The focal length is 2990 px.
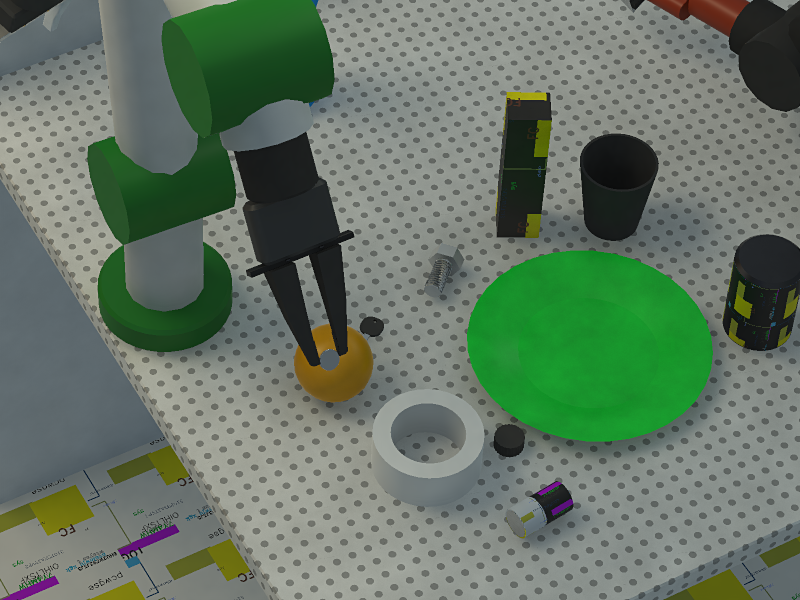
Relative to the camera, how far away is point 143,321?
3097 millimetres

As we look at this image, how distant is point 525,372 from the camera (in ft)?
10.213

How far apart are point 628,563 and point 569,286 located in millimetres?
355

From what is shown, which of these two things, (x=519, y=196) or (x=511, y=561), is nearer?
(x=511, y=561)

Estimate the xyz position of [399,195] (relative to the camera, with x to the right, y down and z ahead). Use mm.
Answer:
(-1, -114, 3271)

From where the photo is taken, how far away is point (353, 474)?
3.025m

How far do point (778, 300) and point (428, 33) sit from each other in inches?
23.12

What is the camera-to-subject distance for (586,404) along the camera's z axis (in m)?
3.089

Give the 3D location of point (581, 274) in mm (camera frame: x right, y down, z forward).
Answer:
(194, -27, 3192)

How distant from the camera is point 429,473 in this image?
296.9cm

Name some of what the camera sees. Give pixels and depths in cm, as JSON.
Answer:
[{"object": "cap", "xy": [509, 440], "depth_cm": 304.1}, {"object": "box", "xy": [523, 164], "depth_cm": 314.7}]

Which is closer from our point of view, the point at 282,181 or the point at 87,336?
the point at 282,181

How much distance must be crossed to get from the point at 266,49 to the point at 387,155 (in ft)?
2.516

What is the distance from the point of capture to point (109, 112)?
3334mm

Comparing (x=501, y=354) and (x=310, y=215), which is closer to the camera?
(x=310, y=215)

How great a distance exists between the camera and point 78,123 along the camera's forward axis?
10.896 feet

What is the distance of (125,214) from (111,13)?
222 mm

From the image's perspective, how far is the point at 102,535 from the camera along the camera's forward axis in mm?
3917
